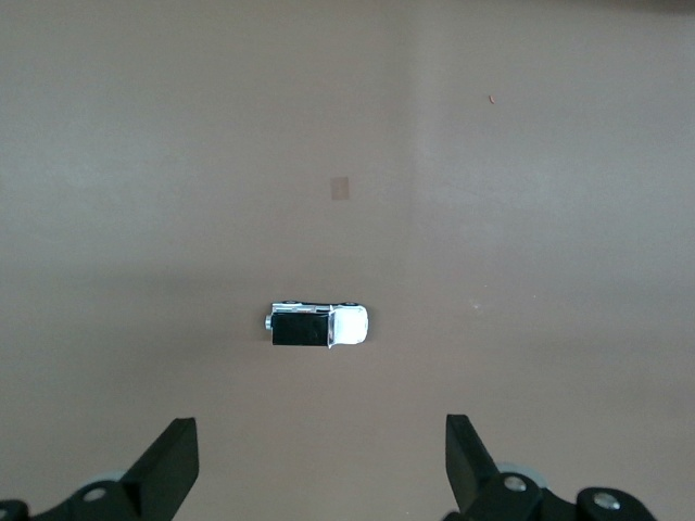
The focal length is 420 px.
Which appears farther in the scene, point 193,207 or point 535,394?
point 535,394

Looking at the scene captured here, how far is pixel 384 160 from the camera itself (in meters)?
0.55

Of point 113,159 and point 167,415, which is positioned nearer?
point 113,159

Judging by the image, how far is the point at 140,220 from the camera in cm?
55.5

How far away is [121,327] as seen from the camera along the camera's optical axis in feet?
1.87

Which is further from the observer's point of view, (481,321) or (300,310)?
(481,321)

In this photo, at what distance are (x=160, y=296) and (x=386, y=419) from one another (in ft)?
1.17

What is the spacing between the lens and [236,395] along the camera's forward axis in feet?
1.92

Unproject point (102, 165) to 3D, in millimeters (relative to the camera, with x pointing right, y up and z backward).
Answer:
(-324, 130, -546)

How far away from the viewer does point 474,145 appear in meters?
0.56

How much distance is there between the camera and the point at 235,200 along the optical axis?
21.86 inches

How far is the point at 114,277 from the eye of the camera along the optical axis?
56.2cm

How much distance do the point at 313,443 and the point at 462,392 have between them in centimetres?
22.3

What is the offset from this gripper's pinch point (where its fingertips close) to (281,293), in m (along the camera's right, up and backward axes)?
(-0.083, 0.024, -0.407)

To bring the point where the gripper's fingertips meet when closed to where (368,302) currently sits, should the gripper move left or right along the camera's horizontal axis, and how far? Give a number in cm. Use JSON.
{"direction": "right", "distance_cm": 3.5}

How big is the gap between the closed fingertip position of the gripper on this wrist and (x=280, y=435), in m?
0.47

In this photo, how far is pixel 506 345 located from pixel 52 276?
62.5cm

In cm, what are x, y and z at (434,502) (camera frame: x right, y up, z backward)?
(12.2, -34.5, -60.9)

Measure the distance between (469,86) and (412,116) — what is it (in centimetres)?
8.5

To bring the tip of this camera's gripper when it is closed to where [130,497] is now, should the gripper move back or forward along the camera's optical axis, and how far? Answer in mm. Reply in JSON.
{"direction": "back", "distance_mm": 52}

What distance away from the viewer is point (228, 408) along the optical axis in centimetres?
58.7

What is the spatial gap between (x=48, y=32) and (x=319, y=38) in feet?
1.12

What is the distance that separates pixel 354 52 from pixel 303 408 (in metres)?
0.48

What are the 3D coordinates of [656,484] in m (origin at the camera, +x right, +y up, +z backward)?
(0.447, -0.321, -0.612)

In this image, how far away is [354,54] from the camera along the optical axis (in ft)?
1.77
